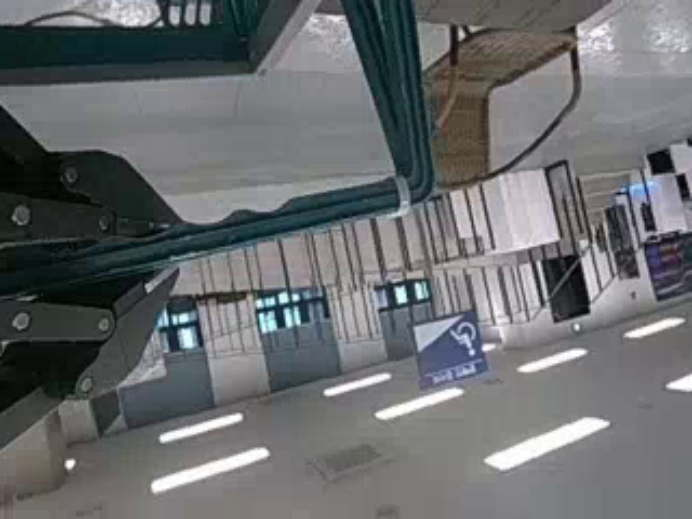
For this image, determine the depth of pixel 507,52. Use feet. Digits only.

4.8

If I'm looking through this camera, how far away is pixel 466,137? Use feet. Digits only.

5.8

what depth is pixel 682,59 at
Use feet. Digits only.

9.7

Please compute the straight-line distance between pixel 535,225 and pixel 684,396. Use feet. Digits only.

7.1

ok so pixel 535,225 and pixel 524,48, which one is further away from the camera in this shot

pixel 535,225

